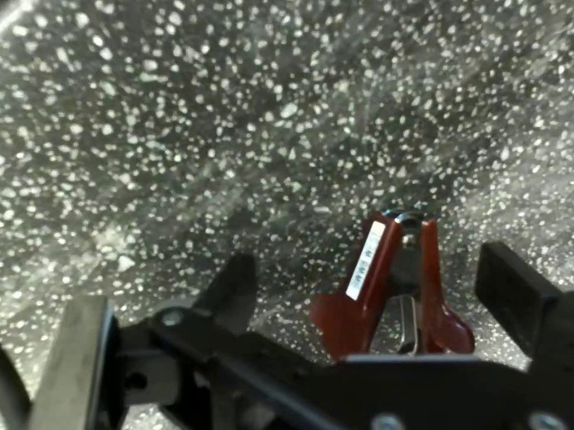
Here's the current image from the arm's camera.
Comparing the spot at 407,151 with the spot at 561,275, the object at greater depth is the spot at 561,275.
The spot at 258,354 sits 96 mm from the camera.
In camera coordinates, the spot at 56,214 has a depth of 125 mm.
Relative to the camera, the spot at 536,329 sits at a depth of 98 mm.
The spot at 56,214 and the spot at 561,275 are 211 mm apart.
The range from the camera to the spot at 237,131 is 127 mm.
